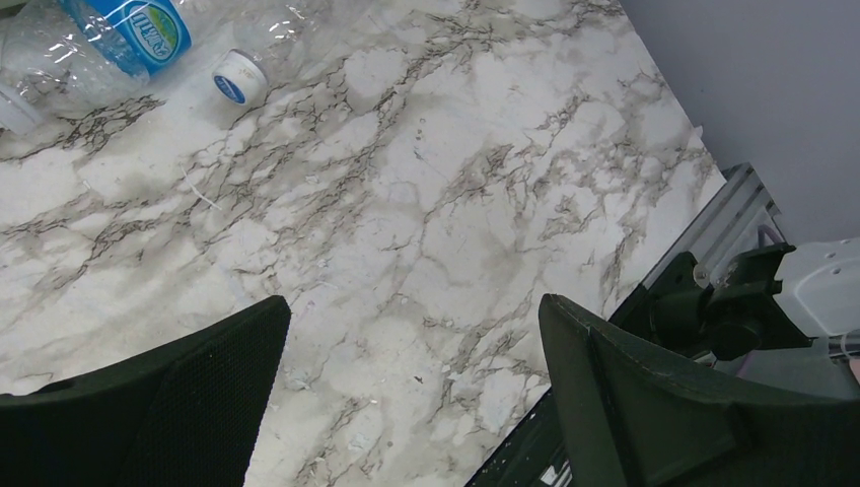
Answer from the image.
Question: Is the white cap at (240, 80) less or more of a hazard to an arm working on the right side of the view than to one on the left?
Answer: Less

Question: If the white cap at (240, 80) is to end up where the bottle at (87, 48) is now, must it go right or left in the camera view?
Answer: Left

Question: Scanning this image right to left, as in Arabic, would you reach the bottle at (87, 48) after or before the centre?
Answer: After

